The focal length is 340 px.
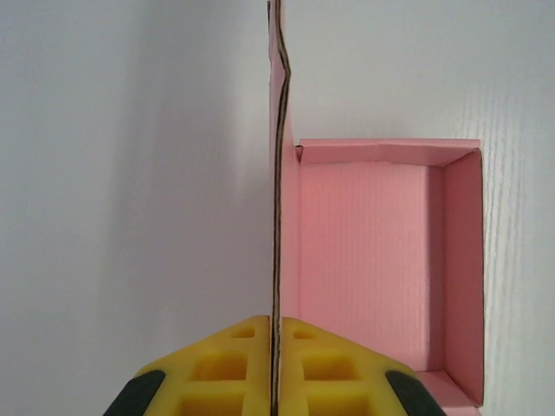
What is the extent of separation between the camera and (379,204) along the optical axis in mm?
231

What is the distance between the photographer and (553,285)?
0.230 m

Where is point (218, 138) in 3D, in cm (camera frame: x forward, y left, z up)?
(28.4, 4.7, 5.8)

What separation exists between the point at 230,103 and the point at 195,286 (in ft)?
0.504

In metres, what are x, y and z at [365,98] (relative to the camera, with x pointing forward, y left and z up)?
(0.262, -0.070, 0.085)

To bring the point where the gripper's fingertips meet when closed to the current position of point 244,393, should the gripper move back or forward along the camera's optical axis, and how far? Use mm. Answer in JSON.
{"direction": "back", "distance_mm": 36}

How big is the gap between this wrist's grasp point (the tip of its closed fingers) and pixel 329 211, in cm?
14.6

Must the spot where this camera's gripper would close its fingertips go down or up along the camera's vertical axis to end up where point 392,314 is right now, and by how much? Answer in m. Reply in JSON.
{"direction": "down", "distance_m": 0.037}

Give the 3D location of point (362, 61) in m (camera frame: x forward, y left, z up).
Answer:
(0.266, -0.069, 0.115)

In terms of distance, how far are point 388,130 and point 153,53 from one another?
0.708ft

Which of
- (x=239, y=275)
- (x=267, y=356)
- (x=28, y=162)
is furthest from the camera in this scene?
(x=28, y=162)

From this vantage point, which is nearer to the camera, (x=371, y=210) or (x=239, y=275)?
(x=371, y=210)

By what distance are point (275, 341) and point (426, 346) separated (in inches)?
7.63

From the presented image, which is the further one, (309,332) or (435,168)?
(435,168)

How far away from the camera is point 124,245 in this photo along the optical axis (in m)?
0.280

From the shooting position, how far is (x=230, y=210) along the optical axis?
0.275m

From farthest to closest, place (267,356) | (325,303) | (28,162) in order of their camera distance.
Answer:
(28,162)
(325,303)
(267,356)

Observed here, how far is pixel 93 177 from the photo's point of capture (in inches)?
11.47

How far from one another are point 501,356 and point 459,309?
53mm

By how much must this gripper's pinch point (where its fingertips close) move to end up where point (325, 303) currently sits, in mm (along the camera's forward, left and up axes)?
(136, -32, -30)

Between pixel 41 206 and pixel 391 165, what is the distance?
0.952 ft

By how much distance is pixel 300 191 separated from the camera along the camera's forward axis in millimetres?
231

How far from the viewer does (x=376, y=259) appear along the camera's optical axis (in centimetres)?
23.0

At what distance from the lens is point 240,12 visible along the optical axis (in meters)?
0.297

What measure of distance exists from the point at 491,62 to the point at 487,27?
1.16 inches

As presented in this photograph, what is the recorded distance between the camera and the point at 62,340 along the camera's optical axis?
274 millimetres

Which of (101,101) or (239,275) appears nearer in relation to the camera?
(239,275)
